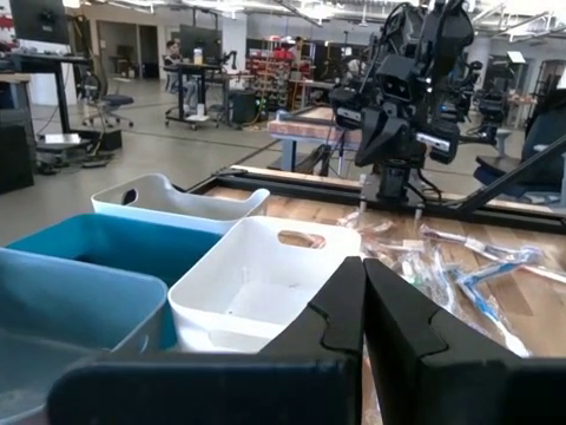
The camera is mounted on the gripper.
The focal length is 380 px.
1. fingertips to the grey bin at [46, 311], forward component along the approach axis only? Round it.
19 centimeters.
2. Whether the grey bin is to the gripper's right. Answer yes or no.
No.
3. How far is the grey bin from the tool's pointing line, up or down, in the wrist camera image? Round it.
Down by 14 centimeters.
